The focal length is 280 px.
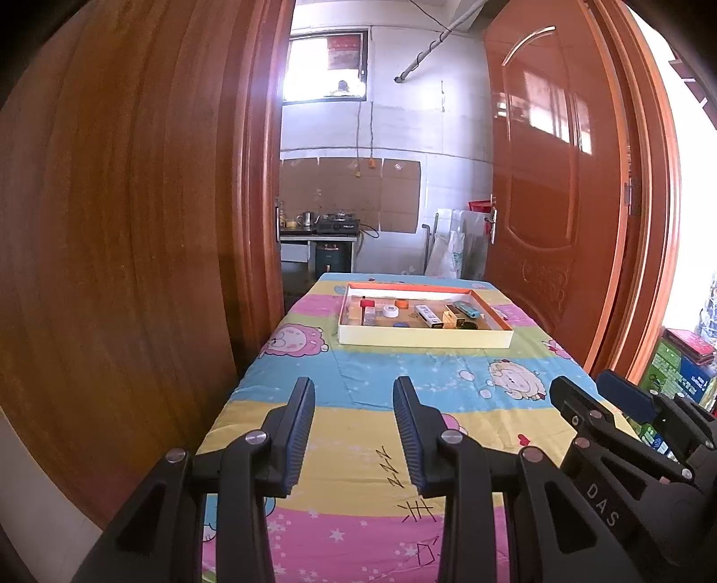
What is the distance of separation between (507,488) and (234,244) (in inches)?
16.04

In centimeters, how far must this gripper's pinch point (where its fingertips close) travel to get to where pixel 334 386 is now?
20.9

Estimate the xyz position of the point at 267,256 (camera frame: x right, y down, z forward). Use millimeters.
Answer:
(-149, -95, 441)

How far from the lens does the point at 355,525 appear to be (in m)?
0.16

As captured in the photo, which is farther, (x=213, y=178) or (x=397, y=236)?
(x=397, y=236)

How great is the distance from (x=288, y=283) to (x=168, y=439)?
212.0cm

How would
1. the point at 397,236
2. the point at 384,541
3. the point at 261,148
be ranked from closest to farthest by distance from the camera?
the point at 384,541, the point at 261,148, the point at 397,236

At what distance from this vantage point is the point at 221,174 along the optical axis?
323mm

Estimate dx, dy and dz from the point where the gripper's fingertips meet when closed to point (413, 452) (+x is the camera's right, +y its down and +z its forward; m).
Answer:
(0.019, 0.010, -0.052)

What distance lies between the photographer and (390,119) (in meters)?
1.96

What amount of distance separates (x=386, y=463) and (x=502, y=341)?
0.31 m

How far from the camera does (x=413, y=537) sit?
0.15 metres

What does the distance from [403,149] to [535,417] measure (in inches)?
93.59

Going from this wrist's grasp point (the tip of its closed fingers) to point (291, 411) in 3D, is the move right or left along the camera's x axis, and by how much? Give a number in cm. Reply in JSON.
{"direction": "left", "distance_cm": 2.3}

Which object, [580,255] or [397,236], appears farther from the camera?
[397,236]

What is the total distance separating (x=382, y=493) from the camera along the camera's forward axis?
0.19 m

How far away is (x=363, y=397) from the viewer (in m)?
0.31

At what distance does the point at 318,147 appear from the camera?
209.5cm

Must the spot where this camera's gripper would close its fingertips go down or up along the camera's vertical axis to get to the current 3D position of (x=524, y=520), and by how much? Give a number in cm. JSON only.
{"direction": "down", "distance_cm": 1.8}

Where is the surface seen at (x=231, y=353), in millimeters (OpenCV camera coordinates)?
(-173, 55, 351)

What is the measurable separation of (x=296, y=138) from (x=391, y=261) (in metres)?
1.44

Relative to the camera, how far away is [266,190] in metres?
0.40

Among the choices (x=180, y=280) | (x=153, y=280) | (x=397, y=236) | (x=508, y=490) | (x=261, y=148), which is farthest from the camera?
(x=397, y=236)

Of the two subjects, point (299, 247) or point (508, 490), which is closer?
point (508, 490)

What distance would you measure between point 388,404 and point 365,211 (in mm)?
2213

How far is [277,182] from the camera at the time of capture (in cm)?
44.2

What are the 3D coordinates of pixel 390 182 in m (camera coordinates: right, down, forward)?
(0.294, -1.131, 2.180)
